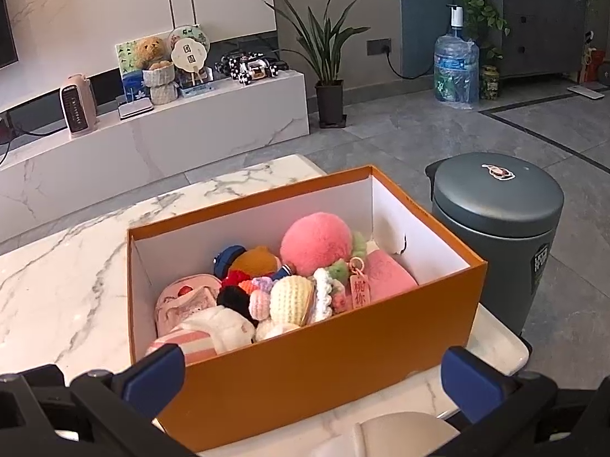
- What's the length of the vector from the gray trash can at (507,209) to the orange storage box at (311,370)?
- 45.7 cm
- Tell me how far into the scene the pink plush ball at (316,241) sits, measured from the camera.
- 42.9 cm
